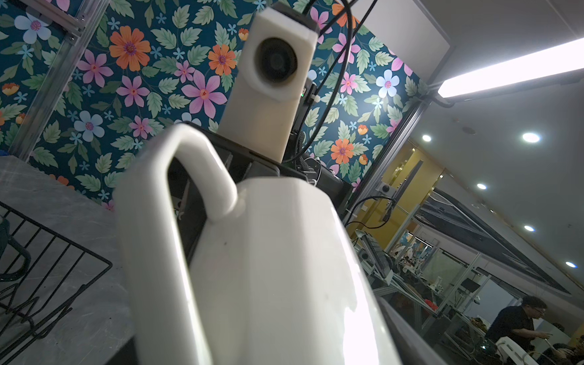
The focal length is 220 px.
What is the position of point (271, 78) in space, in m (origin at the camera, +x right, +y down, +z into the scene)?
(-0.012, -0.052, 0.118)

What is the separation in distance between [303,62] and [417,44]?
1050 millimetres

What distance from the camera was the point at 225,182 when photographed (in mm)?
86

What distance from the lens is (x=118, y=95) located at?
2.225 feet

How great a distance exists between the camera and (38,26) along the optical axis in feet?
1.730

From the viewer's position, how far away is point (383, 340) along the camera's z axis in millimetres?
66

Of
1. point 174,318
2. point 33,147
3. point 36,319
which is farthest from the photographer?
point 33,147

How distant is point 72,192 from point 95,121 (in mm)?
218

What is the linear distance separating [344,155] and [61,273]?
0.824 meters

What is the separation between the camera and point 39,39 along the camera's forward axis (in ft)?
1.781

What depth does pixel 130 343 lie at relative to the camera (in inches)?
2.30

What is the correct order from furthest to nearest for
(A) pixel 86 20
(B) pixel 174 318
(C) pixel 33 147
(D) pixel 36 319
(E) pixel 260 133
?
(C) pixel 33 147
(A) pixel 86 20
(D) pixel 36 319
(E) pixel 260 133
(B) pixel 174 318

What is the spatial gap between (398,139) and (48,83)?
114.3 centimetres

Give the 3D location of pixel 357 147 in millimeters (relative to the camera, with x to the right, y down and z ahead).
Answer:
(240, -120, 844)

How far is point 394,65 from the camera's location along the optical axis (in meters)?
0.816

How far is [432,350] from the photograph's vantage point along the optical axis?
6.8cm

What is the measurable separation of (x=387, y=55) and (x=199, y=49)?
25.30 inches

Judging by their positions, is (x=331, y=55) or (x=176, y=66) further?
(x=331, y=55)

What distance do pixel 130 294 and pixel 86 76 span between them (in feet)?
3.012

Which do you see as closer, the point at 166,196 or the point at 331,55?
the point at 166,196

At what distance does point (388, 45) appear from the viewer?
0.893 metres

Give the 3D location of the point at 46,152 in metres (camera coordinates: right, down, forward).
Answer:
(-0.790, -0.091, 0.663)

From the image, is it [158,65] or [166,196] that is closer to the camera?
[166,196]
